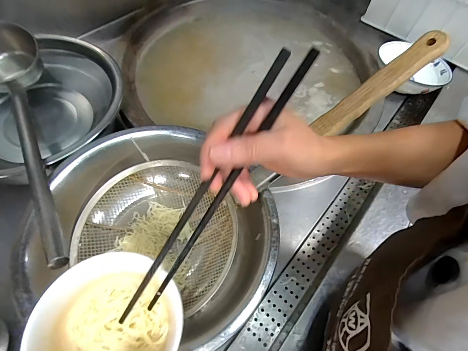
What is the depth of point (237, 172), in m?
0.231
